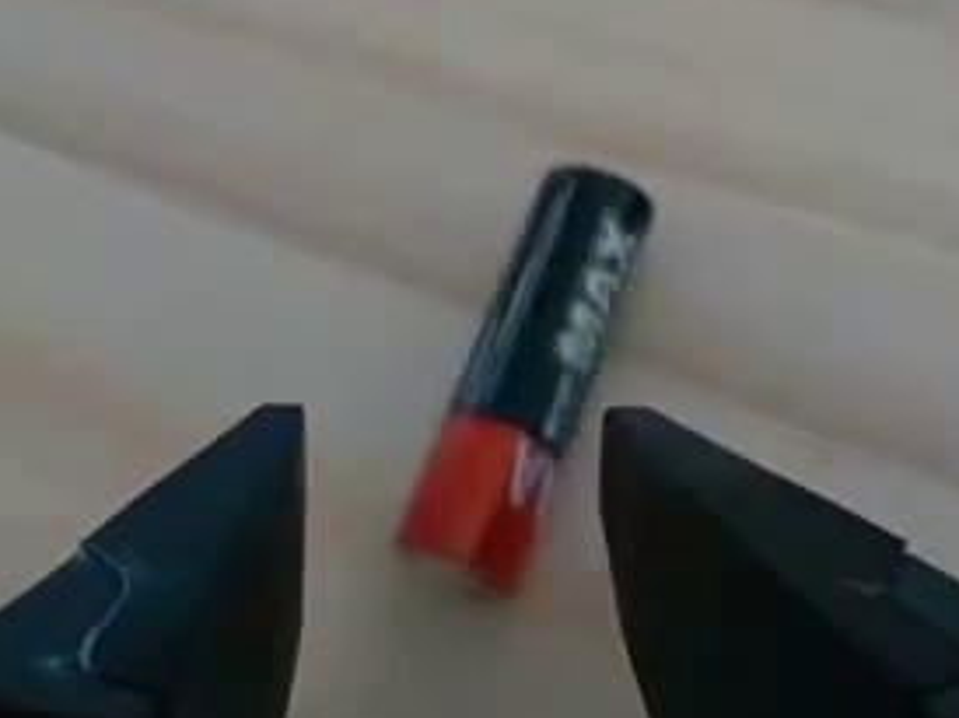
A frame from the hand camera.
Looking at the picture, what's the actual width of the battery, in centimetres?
About 1.4 cm

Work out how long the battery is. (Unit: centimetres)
About 4.9 cm

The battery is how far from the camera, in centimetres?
About 12.6 cm

